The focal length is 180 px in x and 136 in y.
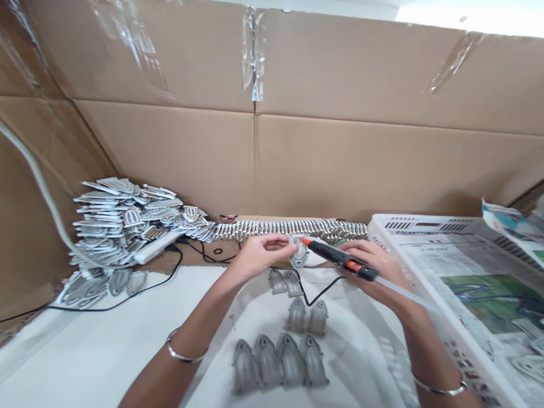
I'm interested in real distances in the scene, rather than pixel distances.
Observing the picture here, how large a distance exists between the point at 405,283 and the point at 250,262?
21.7cm

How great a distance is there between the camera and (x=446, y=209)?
0.544m

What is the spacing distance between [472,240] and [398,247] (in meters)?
0.372

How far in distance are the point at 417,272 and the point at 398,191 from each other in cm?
29.9

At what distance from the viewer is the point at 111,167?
47.1 centimetres

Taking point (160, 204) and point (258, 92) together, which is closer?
point (258, 92)

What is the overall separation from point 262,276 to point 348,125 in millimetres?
512

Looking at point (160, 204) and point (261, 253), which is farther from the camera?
point (160, 204)

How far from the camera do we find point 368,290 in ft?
0.748

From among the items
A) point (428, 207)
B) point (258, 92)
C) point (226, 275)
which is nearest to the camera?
point (226, 275)

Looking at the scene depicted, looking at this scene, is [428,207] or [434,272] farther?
[428,207]

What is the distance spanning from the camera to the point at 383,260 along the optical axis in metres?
0.233

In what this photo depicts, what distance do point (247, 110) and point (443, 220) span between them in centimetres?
68.7

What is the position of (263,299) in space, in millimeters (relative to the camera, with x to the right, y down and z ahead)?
(-16, 287, 406)

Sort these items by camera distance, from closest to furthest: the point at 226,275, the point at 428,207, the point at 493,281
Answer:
the point at 226,275, the point at 493,281, the point at 428,207

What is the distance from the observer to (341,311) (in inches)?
14.90

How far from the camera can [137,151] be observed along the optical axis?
0.441 m

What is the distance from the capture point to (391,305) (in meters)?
0.216

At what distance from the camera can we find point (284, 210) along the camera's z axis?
56.1cm

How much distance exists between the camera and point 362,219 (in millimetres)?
584

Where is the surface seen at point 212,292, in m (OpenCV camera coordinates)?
(-0.078, 0.158, 0.246)

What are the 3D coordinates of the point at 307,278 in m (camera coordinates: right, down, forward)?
(0.093, 0.257, 0.455)

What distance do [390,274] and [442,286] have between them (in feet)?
1.008
